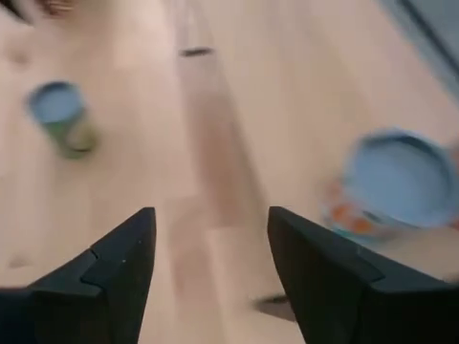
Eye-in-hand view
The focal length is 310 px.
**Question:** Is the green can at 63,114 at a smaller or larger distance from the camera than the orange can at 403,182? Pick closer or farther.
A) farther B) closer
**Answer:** A) farther

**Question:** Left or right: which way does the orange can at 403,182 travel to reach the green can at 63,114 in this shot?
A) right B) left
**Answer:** B) left

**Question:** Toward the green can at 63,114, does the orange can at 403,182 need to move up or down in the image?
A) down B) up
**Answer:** B) up

